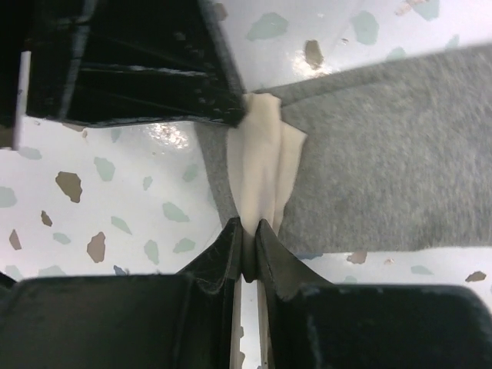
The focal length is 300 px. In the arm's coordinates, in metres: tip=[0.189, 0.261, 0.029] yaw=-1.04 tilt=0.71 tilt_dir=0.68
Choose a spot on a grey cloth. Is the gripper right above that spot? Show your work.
Grey cloth: at (395, 174)
Where the gripper would land: (254, 215)
Error right in the image: about 0.073 m
Error up in the image: about 0.023 m
Image right, in the arm's axes = (cos(yaw), sin(yaw)) = (cos(-1.04), sin(-1.04)) = (0.506, -0.862)
Image up, in the arm's axes = (-sin(yaw), cos(yaw)) = (0.862, 0.506)
Move = error right * image right + error up * image up = 0.073 * (0.506, -0.862) + 0.023 * (0.862, 0.506) = (0.057, -0.051) m
New position = tip + move = (0.189, 0.261) + (0.057, -0.051) = (0.246, 0.210) m
Distance to move = sqrt(0.057^2 + (-0.051)^2) = 0.076 m
Lined up (within 0.02 m)? 0.076 >= 0.02, so no
